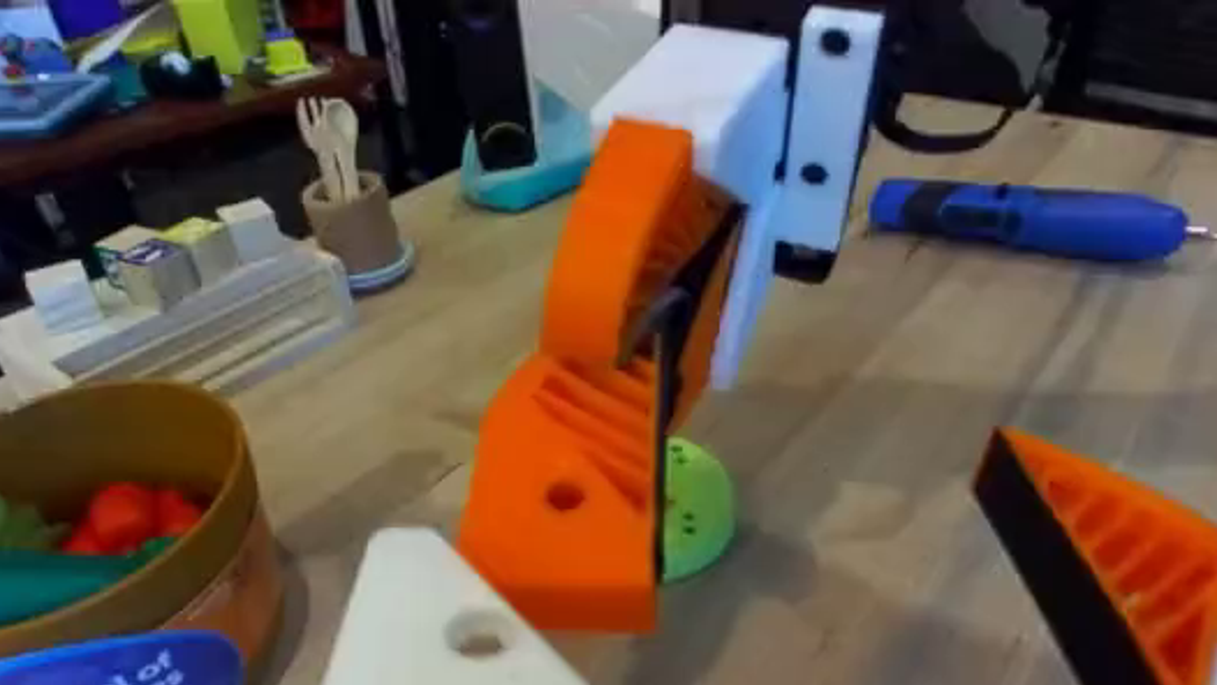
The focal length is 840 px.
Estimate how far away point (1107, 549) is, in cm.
12.9
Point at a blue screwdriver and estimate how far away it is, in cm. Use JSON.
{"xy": [1056, 221], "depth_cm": 57.9}
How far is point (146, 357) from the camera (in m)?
0.491
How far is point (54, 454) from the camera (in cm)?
36.0
